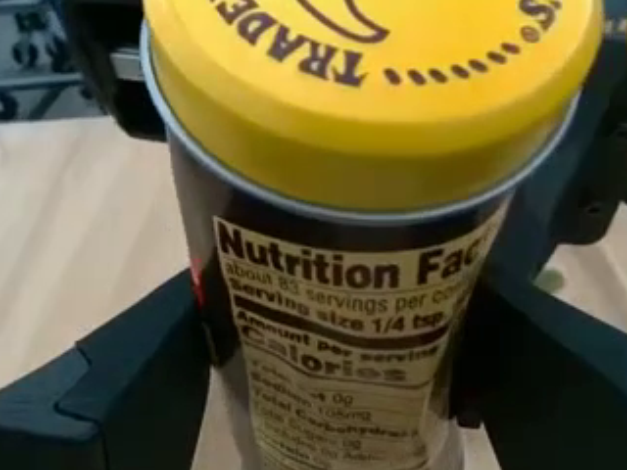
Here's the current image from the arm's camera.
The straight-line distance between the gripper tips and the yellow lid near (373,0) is 62 mm.
